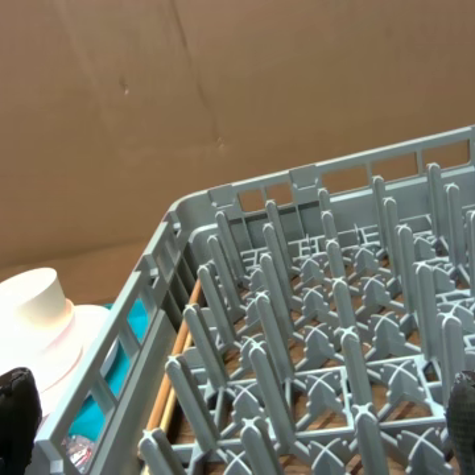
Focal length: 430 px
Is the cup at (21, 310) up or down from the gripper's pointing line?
down

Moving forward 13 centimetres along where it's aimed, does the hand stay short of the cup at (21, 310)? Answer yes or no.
yes

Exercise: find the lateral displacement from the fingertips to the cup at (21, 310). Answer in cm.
19.9 centimetres to the left

